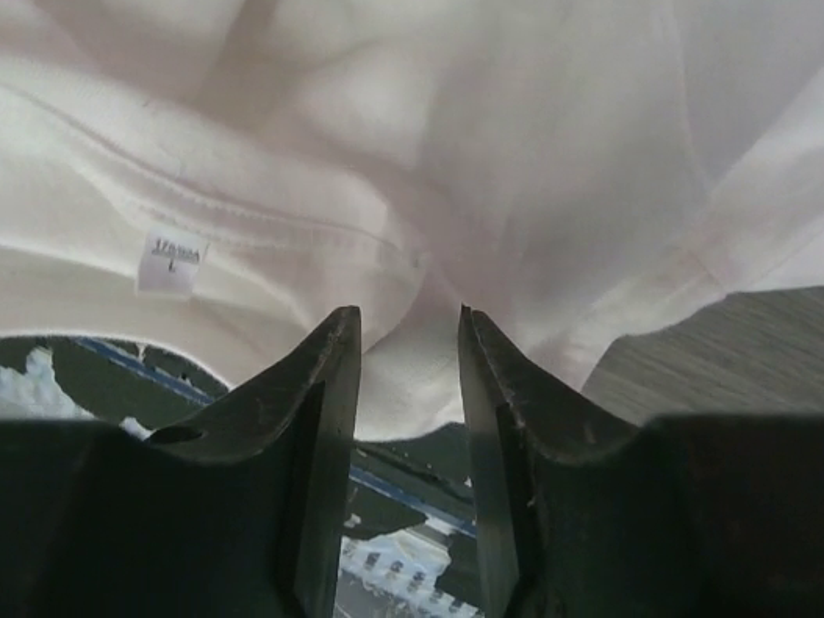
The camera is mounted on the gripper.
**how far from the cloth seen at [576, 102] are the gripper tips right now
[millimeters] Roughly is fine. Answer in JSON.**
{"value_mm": 68}

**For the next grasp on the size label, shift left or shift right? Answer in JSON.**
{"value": "left"}

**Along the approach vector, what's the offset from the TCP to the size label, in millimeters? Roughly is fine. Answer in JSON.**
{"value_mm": 11}

